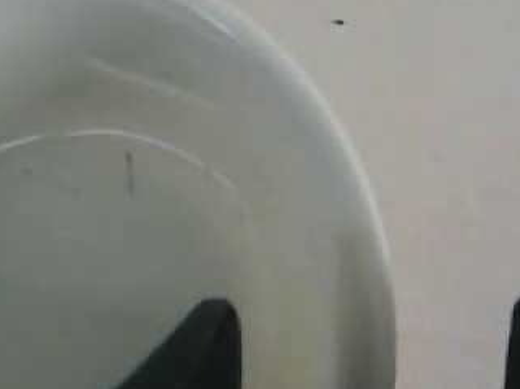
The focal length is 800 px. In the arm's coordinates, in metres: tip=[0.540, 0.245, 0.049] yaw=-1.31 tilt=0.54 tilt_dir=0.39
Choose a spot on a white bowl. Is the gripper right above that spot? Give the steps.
White bowl: at (57, 273)
Going straight down, the gripper lands at: (389, 337)
Gap right in the image: about -0.069 m
Gap up in the image: about 0.011 m
Image right, in the arm's axes = (cos(yaw), sin(yaw)) = (cos(-1.31), sin(-1.31)) = (0.258, -0.966)
Image up, in the arm's axes = (-sin(yaw), cos(yaw)) = (0.966, 0.258)
Move = gap right * image right + gap up * image up = -0.069 * (0.258, -0.966) + 0.011 * (0.966, 0.258) = (-0.007, 0.069) m
Goal = tip + move = (0.540, 0.245) + (-0.007, 0.069) = (0.533, 0.314) m
Length of the move = sqrt((-0.007)^2 + 0.069^2) = 0.069 m
Lined up (within 0.02 m)? 0.069 >= 0.02, so no
